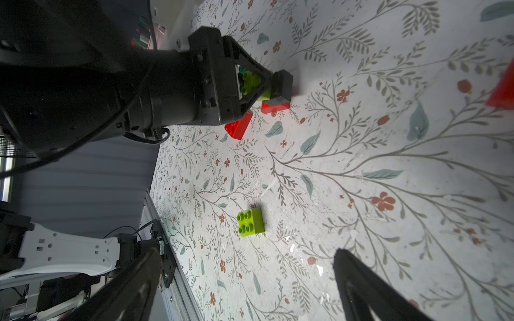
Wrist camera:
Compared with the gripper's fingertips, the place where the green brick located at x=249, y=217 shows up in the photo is higher.
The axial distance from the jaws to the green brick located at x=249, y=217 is 12.8 cm.
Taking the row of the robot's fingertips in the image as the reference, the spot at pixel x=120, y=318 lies below it.
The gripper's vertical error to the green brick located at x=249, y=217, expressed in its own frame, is 9.5 cm down.
